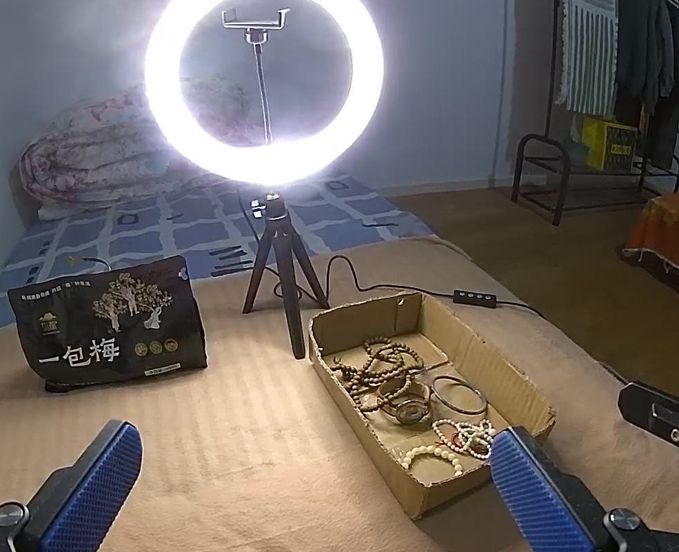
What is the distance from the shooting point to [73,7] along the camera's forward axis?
1038 mm

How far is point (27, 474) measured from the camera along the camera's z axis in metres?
0.328

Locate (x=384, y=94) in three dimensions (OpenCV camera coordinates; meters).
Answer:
(0.214, -0.825, 1.806)

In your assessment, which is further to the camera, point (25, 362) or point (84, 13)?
point (84, 13)

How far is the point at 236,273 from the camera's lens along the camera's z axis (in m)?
0.732

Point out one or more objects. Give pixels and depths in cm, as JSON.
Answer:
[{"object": "black snack bag", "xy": [110, 326], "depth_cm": 45.0}]

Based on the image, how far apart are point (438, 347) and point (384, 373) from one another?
0.093 metres

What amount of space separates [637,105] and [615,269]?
1185mm

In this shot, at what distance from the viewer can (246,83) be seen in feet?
4.691

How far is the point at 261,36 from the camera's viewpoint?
0.393 m

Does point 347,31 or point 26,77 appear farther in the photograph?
point 26,77

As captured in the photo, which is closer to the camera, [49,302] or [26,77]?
[49,302]

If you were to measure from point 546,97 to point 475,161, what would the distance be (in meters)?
0.644

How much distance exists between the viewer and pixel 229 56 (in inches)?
53.03

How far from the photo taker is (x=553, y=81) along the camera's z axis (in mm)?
1649

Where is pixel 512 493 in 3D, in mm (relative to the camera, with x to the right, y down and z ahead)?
(47, 56, 95)

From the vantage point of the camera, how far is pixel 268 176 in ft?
1.558

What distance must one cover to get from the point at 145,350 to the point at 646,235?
178.6 centimetres
